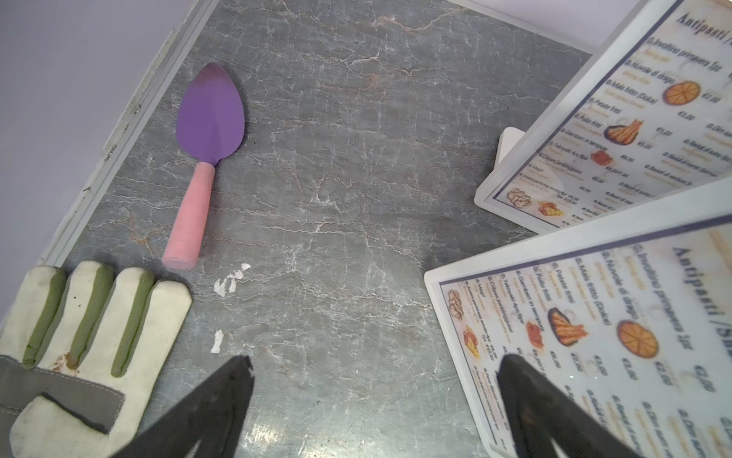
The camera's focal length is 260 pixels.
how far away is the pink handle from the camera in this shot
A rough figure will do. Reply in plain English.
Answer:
I'd estimate 231 mm.
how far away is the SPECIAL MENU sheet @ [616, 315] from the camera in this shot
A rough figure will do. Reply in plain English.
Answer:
I'd estimate 129 mm.
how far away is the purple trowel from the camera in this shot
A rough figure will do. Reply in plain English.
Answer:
I'd estimate 283 mm.
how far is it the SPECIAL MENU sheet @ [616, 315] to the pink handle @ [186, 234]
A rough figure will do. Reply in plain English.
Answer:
Roughly 309 mm.
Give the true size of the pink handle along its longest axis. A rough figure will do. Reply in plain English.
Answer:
Around 104 mm long.
